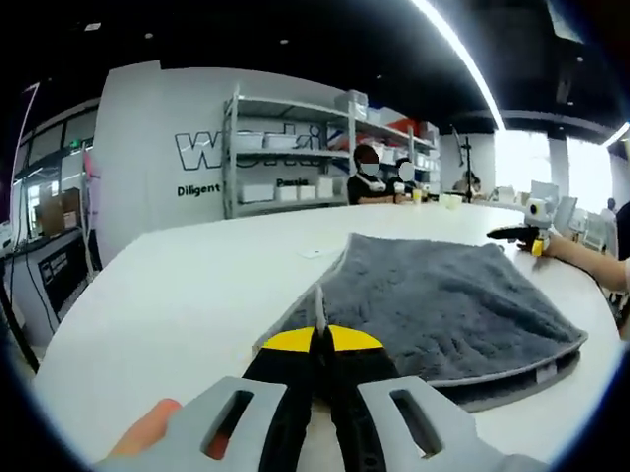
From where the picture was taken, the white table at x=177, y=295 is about 9.3 inches away.
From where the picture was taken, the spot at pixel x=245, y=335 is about 6.8 inches away.
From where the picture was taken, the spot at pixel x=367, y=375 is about 2.5 inches away.
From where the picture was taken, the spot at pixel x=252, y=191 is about 86.6 inches away.
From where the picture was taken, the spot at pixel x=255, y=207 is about 82.3 inches away.
